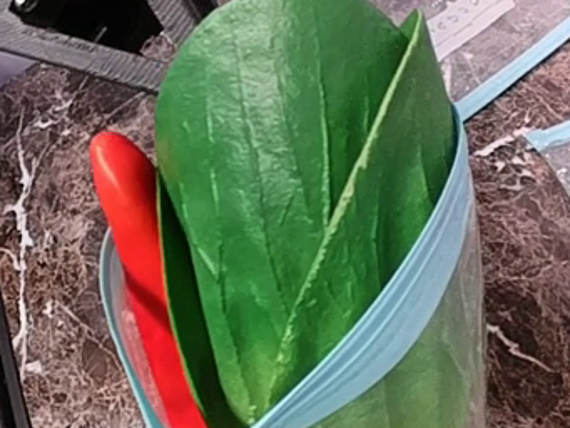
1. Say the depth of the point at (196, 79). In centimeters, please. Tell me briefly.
Close to 10.2 cm.
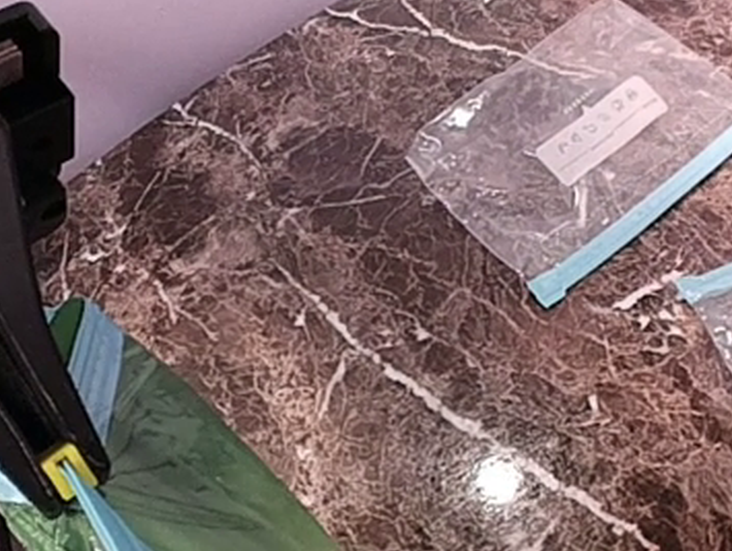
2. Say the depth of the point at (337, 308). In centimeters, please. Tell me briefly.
Close to 37.9 cm.
